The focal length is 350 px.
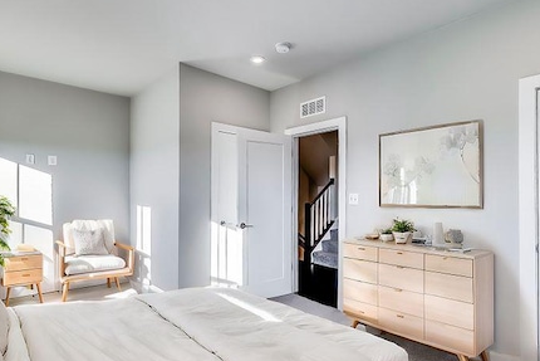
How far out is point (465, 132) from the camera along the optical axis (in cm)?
285

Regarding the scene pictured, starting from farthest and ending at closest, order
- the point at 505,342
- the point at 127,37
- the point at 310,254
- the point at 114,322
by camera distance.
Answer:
the point at 310,254, the point at 127,37, the point at 505,342, the point at 114,322

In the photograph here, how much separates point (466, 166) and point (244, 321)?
2.18 m

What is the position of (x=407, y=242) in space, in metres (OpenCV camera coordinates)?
(1.20, 0.54, 2.95)

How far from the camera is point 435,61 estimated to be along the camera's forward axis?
10.3 feet

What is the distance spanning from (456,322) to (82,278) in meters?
3.99

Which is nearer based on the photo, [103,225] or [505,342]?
[505,342]

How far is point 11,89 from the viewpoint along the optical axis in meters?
4.58

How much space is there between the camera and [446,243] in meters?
2.81

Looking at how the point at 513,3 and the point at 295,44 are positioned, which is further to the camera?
the point at 295,44

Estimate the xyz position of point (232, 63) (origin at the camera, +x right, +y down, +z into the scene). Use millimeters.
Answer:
(-409, -1288, 4042)

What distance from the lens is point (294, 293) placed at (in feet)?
14.8

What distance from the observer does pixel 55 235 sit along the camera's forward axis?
473 cm

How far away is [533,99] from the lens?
8.25ft

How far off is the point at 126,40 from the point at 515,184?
3645mm

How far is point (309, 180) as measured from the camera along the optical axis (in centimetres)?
756

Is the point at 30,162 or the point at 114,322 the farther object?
the point at 30,162

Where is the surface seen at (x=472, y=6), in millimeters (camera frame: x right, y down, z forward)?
(1586, -1337, 2793)

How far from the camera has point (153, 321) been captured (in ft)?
6.42

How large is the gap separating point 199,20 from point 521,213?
9.83 feet

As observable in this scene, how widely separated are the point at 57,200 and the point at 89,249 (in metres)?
0.83

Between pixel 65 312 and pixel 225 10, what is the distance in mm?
2498

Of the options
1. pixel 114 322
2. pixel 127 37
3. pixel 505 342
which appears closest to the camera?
pixel 114 322
